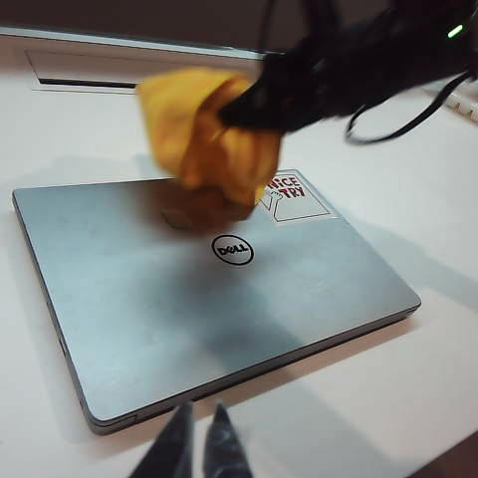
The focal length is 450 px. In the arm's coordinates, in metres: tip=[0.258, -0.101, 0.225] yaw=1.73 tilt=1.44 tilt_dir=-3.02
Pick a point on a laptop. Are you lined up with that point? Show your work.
Laptop: pixel (210, 300)
Spot straight below the gripper: below the image
Gap right in the image ≈ 0.022 m
Gap up in the image ≈ 0.212 m
Image right, in the arm's axes = (cos(yaw), sin(yaw)) = (cos(1.73), sin(1.73)) = (-0.159, 0.987)
Image up, in the arm's axes = (-sin(yaw), cos(yaw)) = (-0.987, -0.159)
Move = gap right × image right + gap up × image up = 0.022 × (-0.159, 0.987) + 0.212 × (-0.987, -0.159) = (-0.213, -0.012) m
New position = tip + move = (0.258, -0.101) + (-0.213, -0.012) = (0.045, -0.113) m
Length of the move = √((-0.213)² + (-0.012)²) = 0.213 m
Lined up (within 0.02 m)? 0.213 ≥ 0.02, so no
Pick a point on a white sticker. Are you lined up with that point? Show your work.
White sticker: pixel (298, 195)
Spot straight below the gripper: below the image
Gap right in the image ≈ 0.111 m
Gap up in the image ≈ 0.402 m
Image right, in the arm's axes = (cos(yaw), sin(yaw)) = (cos(1.73), sin(1.73)) = (-0.159, 0.987)
Image up, in the arm's axes = (-sin(yaw), cos(yaw)) = (-0.987, -0.159)
Move = gap right × image right + gap up × image up = 0.111 × (-0.159, 0.987) + 0.402 × (-0.987, -0.159) = (-0.414, 0.046) m
New position = tip + move = (0.258, -0.101) + (-0.414, 0.046) = (-0.156, -0.055) m
Length of the move = √((-0.414)² + 0.046²) = 0.417 m
Lined up (within 0.02 m)? 0.417 ≥ 0.02, so no
